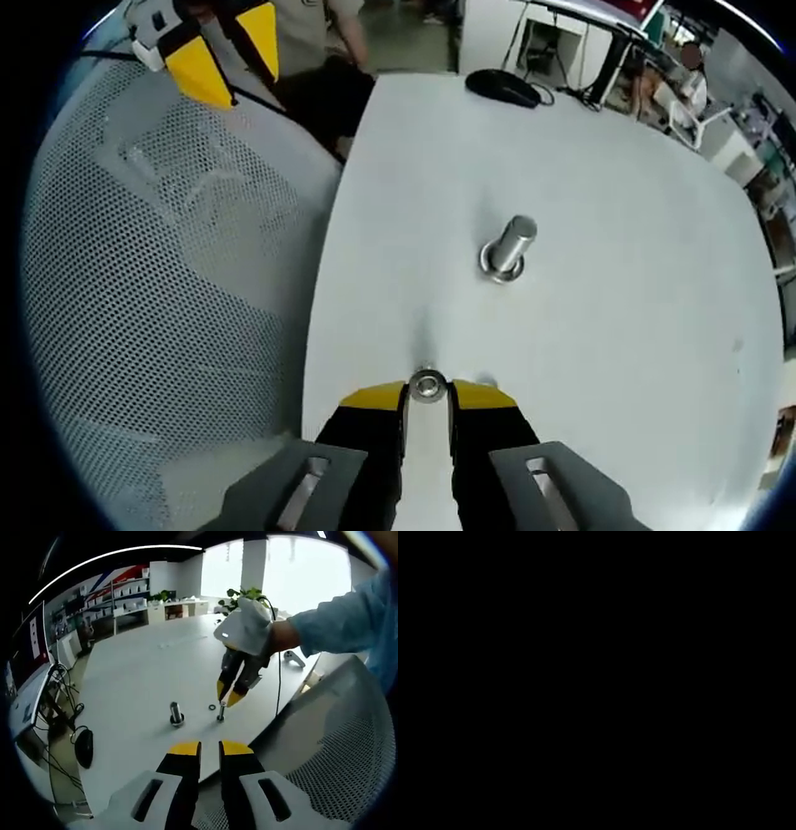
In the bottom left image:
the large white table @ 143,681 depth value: 426mm
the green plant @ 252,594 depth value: 827mm
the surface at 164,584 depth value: 3848mm
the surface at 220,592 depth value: 3165mm
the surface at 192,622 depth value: 1036mm
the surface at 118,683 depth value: 412mm
